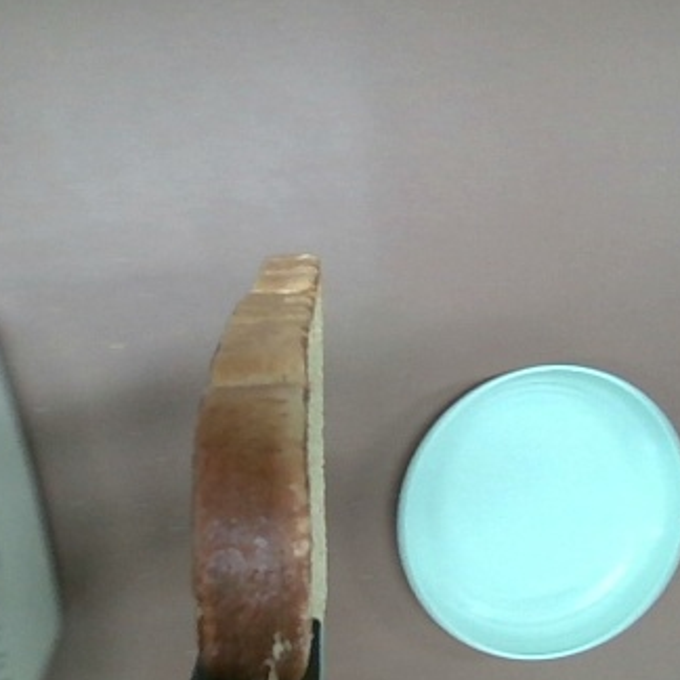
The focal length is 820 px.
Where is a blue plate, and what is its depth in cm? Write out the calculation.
Position in the image: (546, 496)
Opposite edges: (545, 366), (545, 657)
Size in pixels = 657 - 366 = 291 px
Actual size ≈ 19.9 cm
Distance = focal length * actual size / size in pixels = 820 * 19.9 / 291 = 56.1 cm
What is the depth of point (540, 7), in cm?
51.5
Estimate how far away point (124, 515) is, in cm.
51.5
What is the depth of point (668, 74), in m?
0.53
